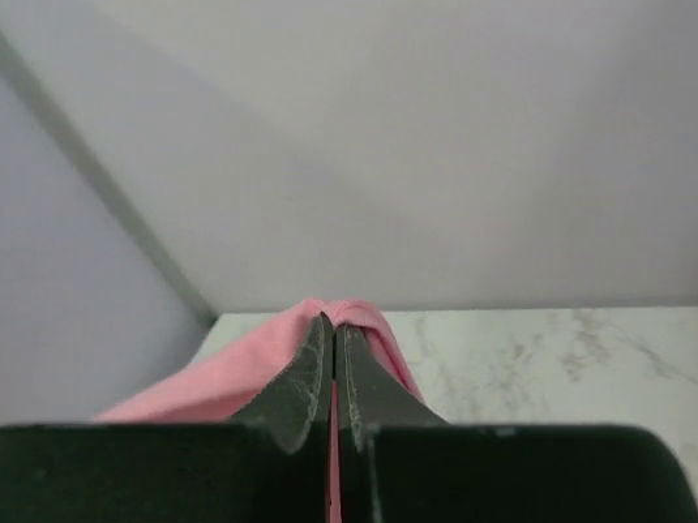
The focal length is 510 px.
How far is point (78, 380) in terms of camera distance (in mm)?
905

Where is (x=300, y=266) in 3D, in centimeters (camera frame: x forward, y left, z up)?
(94.3, 8.9, -1.0)

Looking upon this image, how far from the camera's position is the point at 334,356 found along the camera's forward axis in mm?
111

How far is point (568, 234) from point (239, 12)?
0.53m

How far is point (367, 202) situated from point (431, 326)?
23.2cm

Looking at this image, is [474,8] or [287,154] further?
[287,154]

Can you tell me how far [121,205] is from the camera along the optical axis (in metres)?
0.98

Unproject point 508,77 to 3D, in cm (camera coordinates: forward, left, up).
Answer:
(59.2, -18.5, 21.4)

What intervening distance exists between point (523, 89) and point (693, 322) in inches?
15.30

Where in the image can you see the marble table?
(540, 351)

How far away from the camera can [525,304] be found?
0.81 meters

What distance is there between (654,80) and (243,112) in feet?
1.71

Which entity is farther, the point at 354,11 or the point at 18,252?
the point at 18,252

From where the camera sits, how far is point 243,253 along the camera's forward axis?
970 millimetres

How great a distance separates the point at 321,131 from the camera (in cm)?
72.2

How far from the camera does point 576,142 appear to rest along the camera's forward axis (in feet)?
2.04

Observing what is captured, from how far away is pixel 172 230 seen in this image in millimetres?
984

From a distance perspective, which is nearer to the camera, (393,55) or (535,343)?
(393,55)
